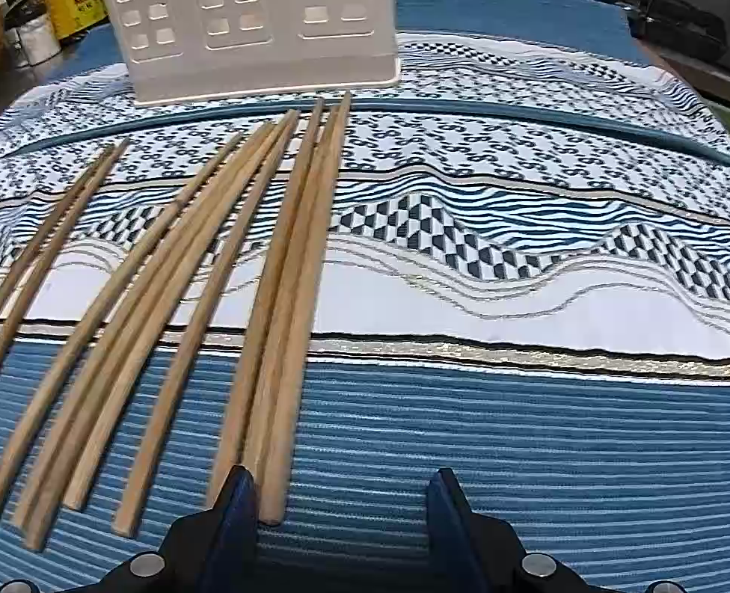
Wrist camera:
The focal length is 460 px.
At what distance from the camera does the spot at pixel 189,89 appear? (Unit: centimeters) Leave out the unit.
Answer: 28.1
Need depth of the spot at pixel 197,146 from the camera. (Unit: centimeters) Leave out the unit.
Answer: 25.0
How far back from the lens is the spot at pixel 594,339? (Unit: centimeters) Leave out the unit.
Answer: 15.6
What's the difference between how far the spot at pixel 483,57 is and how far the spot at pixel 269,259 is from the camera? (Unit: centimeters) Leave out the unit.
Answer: 13.7
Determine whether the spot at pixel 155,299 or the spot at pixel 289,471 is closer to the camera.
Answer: spot at pixel 289,471
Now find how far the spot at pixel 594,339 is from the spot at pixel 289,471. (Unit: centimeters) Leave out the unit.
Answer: 11.8
